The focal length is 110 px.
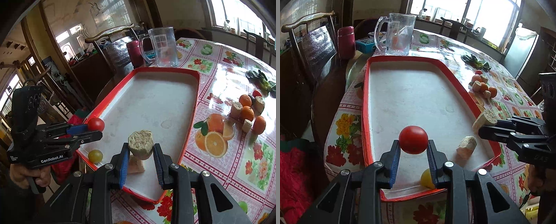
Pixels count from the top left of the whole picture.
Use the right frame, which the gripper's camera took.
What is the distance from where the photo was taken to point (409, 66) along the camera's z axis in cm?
28.9

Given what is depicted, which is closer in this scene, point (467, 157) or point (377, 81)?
point (467, 157)

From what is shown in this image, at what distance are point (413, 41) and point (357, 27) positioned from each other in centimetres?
157.0

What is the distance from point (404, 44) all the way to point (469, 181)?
35.5 cm

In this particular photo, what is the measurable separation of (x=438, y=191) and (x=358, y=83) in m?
0.24

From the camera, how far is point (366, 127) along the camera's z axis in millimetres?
134

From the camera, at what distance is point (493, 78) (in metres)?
0.43

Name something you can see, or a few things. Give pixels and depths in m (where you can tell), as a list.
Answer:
- red tomato [413, 139]: 0.105 m
- clear glass jug [398, 34]
- maroon flask [346, 42]: 0.287 m
- dark wooden chair [315, 50]
- red-rimmed white tray [364, 89]: 0.168 m

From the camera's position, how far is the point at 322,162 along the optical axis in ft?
0.40

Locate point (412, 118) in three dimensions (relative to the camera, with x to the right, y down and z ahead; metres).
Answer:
(-0.010, 0.011, 0.189)

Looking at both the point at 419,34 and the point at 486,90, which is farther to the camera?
the point at 419,34

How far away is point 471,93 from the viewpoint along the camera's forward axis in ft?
0.94

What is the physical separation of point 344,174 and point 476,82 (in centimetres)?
34.8

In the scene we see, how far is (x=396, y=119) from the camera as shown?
0.591 feet

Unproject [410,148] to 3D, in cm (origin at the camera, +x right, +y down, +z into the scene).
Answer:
(-0.7, 3.5, 10.4)

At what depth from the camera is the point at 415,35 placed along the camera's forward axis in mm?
436

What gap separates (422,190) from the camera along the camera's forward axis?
116mm

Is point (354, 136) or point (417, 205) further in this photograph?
point (354, 136)
